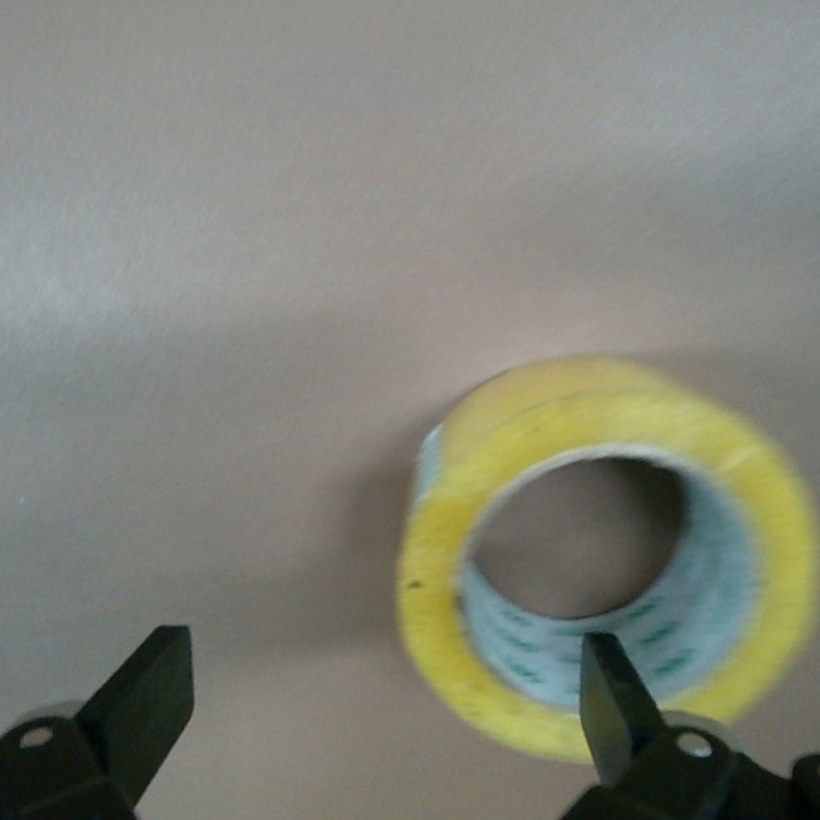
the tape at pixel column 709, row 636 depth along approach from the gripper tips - 2.7 centimeters.
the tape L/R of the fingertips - Right.
